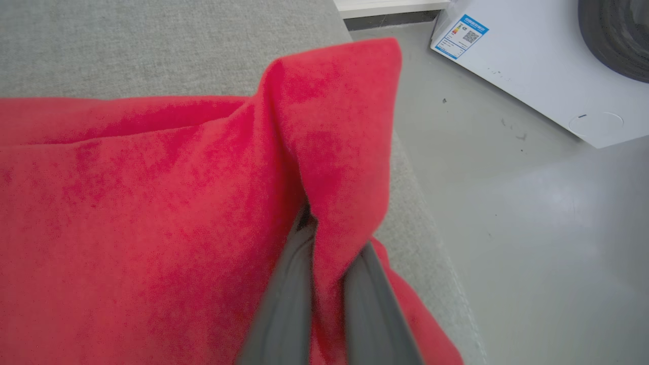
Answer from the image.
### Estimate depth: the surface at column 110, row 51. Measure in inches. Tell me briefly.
Somewhere near 4.9 inches.

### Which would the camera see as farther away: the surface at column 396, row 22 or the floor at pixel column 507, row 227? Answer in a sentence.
That's the surface at column 396, row 22.

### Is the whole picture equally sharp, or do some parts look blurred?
Some parts look blurred, notably the dark jaws at the bottom.

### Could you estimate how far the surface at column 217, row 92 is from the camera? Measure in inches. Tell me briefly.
5.3 inches.

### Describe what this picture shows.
A gripper is pinching a fold of red fabric on a grey textured surface, with a smooth grey floor and a white object bearing a blue-and-white label to the right.

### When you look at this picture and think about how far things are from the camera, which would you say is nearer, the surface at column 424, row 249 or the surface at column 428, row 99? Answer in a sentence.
The surface at column 424, row 249 is nearer the lens.

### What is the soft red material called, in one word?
Fabric

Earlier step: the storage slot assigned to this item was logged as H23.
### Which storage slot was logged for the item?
The item was assigned to storage slot H23.

